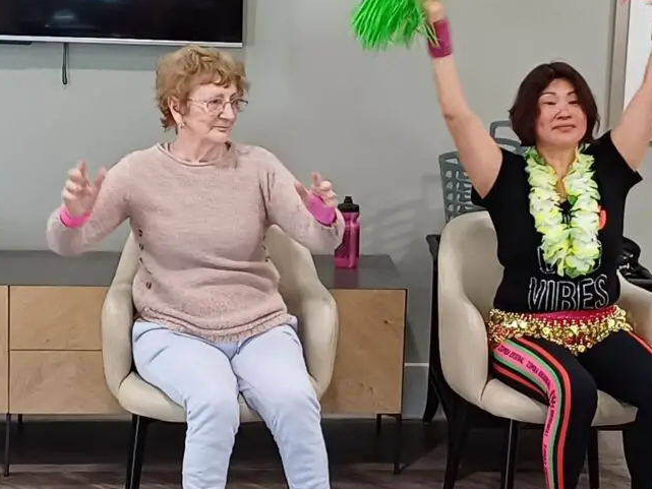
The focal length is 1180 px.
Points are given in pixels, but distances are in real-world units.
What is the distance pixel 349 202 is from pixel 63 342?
835 millimetres

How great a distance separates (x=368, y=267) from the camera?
3.16m

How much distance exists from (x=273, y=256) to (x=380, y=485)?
0.66m

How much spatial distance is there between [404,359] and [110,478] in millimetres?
805

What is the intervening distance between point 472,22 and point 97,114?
3.53ft

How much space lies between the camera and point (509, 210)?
258 cm

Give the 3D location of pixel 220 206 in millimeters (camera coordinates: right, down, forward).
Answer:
(-228, -82, 2563)

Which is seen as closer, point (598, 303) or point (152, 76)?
point (598, 303)

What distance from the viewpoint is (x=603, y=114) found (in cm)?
340

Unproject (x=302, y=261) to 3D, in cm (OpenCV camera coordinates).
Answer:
(-6, 4, 282)

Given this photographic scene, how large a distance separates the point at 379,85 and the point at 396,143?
0.56 ft

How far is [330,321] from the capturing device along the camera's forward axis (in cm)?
264

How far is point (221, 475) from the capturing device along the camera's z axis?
2416 mm

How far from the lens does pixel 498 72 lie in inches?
132

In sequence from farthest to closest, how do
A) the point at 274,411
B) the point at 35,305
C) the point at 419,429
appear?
1. the point at 419,429
2. the point at 35,305
3. the point at 274,411

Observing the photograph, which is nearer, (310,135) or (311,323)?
(311,323)

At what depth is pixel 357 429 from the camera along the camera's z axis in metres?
3.40

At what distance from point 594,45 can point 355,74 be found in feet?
2.28

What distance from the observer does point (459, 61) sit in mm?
3334

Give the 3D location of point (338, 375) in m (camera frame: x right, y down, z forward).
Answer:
(0.03, 0.32, 2.93)

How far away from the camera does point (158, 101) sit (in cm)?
261

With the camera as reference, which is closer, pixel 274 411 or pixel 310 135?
pixel 274 411

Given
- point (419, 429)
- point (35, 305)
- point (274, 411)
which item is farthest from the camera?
point (419, 429)
